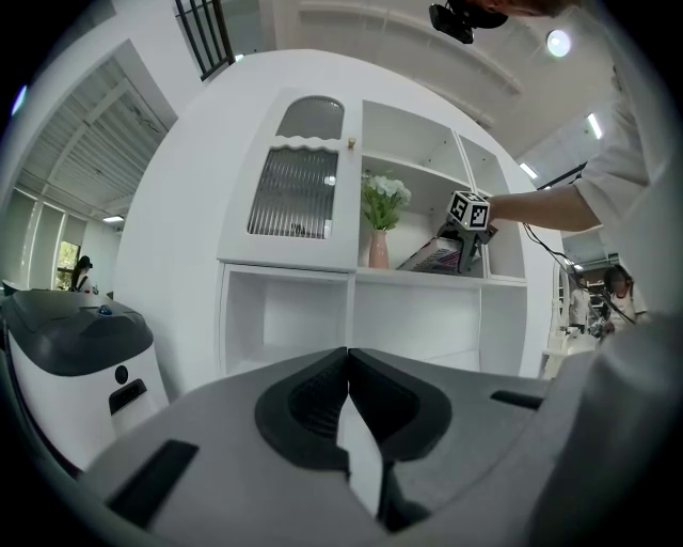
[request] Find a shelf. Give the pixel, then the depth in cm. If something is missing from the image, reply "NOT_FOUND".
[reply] (427, 277), 37 cm
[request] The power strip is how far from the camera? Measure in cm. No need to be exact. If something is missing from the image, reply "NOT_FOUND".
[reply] NOT_FOUND
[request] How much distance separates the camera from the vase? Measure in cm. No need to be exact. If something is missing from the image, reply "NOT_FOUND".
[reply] 45 cm.
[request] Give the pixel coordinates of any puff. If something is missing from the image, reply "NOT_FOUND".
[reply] NOT_FOUND
